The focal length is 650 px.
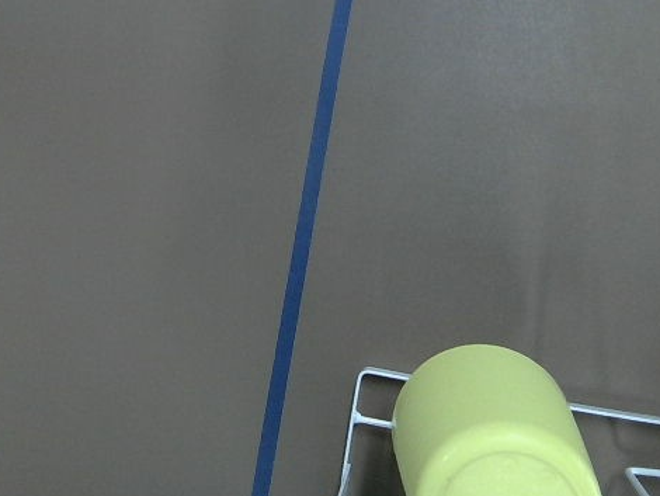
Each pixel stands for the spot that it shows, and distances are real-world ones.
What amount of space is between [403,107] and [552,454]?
0.231m

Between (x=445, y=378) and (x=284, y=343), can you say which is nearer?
(x=445, y=378)

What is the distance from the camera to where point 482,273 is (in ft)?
1.195

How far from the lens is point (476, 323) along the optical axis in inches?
14.30

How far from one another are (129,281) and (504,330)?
0.220 m

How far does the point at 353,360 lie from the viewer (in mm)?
370

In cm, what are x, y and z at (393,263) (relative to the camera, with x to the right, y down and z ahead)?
(3.6, 0.9, 37.0)

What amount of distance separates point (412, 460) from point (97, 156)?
0.278 metres

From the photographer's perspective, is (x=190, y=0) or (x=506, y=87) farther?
(x=190, y=0)

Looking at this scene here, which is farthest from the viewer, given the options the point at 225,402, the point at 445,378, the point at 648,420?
the point at 225,402

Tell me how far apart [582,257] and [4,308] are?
0.342 metres

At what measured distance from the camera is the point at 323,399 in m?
0.371

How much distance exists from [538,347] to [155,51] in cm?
28.5

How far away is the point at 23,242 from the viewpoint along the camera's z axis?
398 millimetres

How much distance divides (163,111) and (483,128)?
0.190m

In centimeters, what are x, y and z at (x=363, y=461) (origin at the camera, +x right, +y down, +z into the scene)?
(1.8, 11.9, 36.6)

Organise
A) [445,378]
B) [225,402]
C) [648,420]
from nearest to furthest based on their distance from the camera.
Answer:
[445,378], [648,420], [225,402]

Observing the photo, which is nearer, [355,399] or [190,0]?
[355,399]

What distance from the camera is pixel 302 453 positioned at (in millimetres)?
370

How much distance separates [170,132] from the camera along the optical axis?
39.1 centimetres

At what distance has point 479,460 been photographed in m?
0.196

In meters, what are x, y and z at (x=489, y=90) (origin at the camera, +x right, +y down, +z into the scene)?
(0.091, -0.090, 0.369)

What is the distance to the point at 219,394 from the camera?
0.378m
